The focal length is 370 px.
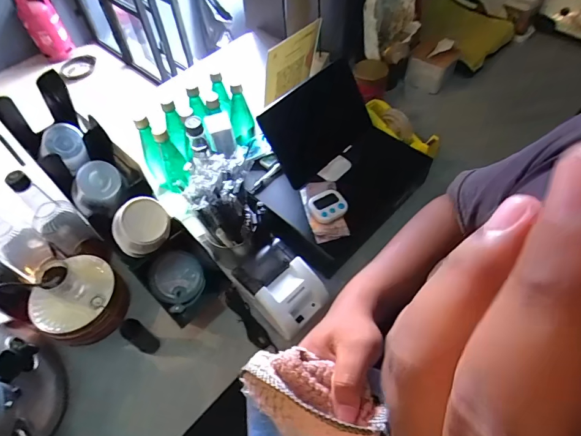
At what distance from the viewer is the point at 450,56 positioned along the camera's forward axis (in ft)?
3.347

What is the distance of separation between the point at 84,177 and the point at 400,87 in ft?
2.752

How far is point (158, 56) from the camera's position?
7.615 ft

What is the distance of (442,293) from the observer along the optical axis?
0.300 ft

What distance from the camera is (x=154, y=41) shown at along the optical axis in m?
2.229

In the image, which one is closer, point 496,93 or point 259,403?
point 259,403

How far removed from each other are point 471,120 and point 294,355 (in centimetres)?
102.2

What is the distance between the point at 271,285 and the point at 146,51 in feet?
7.952

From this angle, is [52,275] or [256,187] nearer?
[52,275]

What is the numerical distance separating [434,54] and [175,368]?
0.996 m

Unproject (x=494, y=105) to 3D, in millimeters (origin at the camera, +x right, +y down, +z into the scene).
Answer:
(588, -325, 1099)

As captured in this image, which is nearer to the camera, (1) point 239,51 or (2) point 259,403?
(2) point 259,403

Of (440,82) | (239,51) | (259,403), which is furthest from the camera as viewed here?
(239,51)

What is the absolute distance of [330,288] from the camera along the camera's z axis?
727 mm

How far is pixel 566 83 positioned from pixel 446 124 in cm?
38.6

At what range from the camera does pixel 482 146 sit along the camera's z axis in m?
1.097

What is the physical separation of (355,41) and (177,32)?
4.637ft

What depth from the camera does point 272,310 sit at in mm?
655

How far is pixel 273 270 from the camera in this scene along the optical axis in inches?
27.20

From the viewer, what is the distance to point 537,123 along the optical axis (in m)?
1.114

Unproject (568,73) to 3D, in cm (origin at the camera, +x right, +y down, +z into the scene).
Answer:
(82.3, -42.9, 113.4)

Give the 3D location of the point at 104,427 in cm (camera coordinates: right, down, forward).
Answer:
(-31.7, 35.7, 62.9)

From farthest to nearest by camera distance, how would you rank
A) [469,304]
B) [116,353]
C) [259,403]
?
[116,353]
[259,403]
[469,304]
